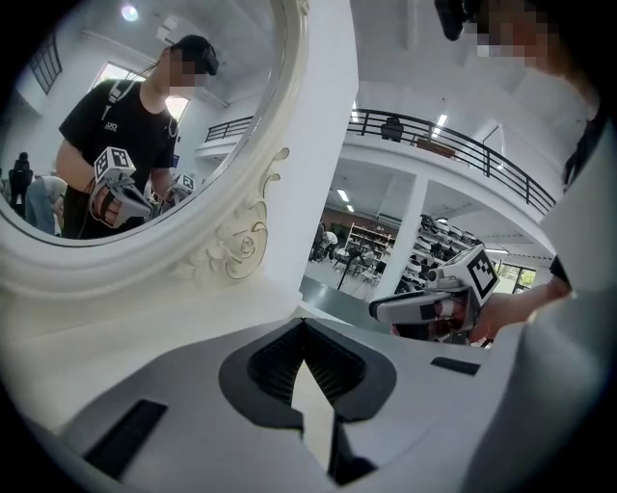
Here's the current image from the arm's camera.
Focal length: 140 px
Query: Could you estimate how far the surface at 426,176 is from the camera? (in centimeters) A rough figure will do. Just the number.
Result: 181
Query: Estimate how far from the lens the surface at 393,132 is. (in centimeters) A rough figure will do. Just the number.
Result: 218
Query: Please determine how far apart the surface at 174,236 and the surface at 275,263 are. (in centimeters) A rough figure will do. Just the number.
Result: 32
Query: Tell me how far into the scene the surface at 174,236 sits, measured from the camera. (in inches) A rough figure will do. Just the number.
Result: 6
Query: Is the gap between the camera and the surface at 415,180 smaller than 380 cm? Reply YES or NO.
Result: YES.
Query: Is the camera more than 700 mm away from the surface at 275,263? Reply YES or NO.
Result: NO.
